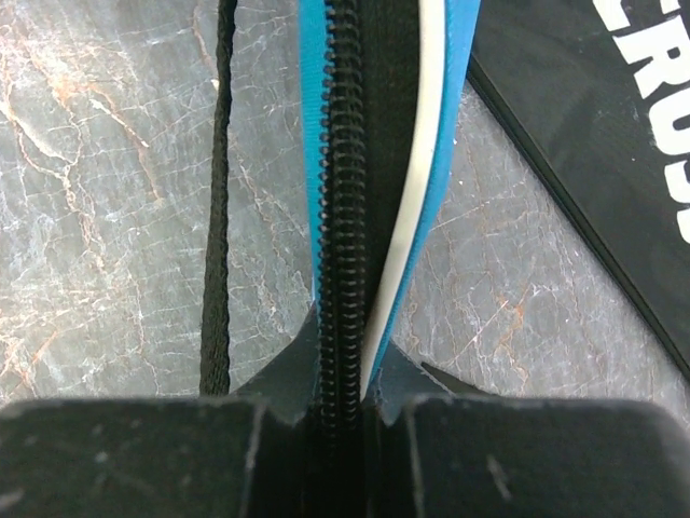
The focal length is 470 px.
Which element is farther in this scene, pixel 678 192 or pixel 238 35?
pixel 678 192

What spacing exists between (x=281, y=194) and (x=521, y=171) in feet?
0.54

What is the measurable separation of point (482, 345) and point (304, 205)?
0.16 metres

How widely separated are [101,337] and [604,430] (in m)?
0.26

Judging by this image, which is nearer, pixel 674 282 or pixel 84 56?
pixel 84 56

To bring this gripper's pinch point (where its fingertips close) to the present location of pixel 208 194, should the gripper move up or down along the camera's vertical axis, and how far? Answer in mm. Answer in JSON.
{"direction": "up", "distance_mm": 52}

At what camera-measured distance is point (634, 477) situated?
3.1 cm

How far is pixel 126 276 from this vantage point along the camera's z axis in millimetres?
249

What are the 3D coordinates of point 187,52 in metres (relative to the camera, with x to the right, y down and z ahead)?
(-0.082, -0.108, 0.244)

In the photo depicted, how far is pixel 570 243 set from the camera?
33.5cm

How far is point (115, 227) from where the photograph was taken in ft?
0.80

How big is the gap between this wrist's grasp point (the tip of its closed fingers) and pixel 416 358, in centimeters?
17.3

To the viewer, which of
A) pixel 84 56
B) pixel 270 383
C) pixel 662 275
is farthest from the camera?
pixel 662 275

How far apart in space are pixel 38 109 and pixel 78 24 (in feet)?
0.15

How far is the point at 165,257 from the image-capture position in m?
0.25

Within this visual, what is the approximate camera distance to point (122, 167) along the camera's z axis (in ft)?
0.79

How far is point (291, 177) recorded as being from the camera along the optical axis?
26.9cm

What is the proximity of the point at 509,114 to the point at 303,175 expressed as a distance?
0.14m

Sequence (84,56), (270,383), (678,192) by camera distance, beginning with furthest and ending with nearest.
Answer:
(678,192), (84,56), (270,383)

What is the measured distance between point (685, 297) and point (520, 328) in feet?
0.46

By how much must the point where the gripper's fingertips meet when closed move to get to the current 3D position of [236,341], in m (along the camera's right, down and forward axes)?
(-0.064, 0.031, 0.122)

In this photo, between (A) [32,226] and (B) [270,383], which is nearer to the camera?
(B) [270,383]

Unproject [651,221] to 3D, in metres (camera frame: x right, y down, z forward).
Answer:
(0.221, -0.027, 0.329)

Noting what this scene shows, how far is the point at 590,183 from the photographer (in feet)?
1.03

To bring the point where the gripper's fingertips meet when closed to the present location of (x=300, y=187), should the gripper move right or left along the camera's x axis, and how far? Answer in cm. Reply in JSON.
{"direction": "left", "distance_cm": 2.7}

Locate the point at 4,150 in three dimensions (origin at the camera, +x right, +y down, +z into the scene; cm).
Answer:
(-16.4, -5.2, 22.5)

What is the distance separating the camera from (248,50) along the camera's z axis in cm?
25.2
